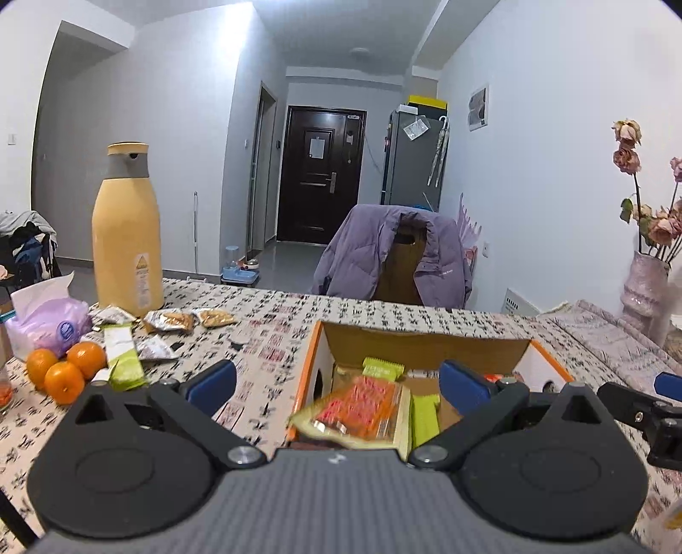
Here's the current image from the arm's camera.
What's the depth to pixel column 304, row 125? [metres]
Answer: 4.320 metres
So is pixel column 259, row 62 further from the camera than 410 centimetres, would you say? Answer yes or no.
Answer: no
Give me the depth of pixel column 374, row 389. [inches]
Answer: 12.1 inches
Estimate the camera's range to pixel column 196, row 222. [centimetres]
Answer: 258.2 centimetres
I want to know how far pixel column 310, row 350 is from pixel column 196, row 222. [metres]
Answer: 2.629 metres
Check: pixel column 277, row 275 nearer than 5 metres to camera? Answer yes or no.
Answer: yes
